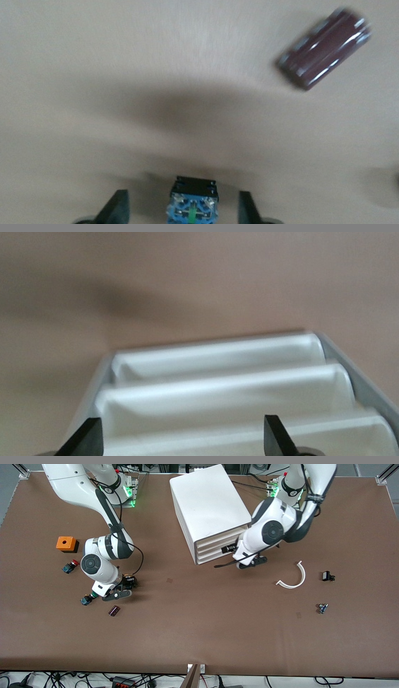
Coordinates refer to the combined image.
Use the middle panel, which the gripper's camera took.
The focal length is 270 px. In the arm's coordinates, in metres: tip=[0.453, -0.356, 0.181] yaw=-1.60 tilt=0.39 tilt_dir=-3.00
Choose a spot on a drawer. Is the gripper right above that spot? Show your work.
Drawer: at (242, 439)
Going straight down, the gripper lands at: (181, 299)
Gap right in the image ≈ 0.045 m
Gap up in the image ≈ -0.061 m
Image right, in the arm's axes = (cos(yaw), sin(yaw)) = (cos(-1.60), sin(-1.60)) = (-0.029, -1.000)
Image up, in the arm's axes = (-sin(yaw), cos(yaw)) = (1.000, -0.029)
Move = gap right · image right + gap up · image up = 0.045 · (-0.029, -1.000) + (-0.061) · (1.000, -0.029) = (-0.062, -0.043) m
Target = tip + move = (0.453, -0.356) + (-0.062, -0.043) = (0.391, -0.399) m
Distance to move = √((-0.062)² + (-0.043)²) = 0.075 m
Lined up (within 0.02 m)? 0.075 ≥ 0.02, so no
